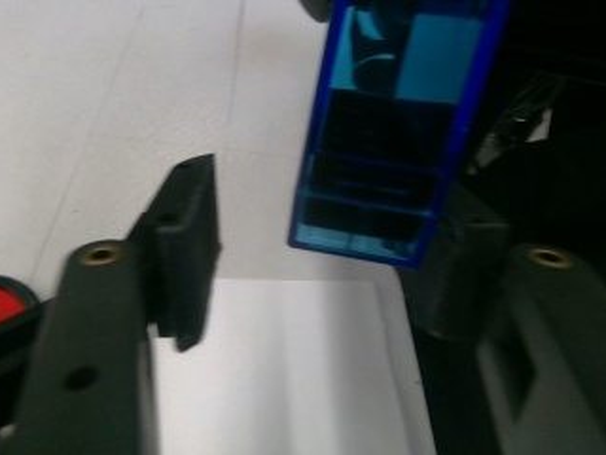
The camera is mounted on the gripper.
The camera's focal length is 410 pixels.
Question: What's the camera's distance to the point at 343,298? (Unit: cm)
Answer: 23.0 centimetres

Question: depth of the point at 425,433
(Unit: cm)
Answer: 19.6 centimetres

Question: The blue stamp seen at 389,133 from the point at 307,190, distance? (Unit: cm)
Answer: 2.3 centimetres

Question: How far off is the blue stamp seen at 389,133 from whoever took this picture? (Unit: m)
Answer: 0.097 metres

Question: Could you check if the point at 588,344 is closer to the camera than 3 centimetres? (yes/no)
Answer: no

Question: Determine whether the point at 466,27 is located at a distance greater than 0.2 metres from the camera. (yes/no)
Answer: no

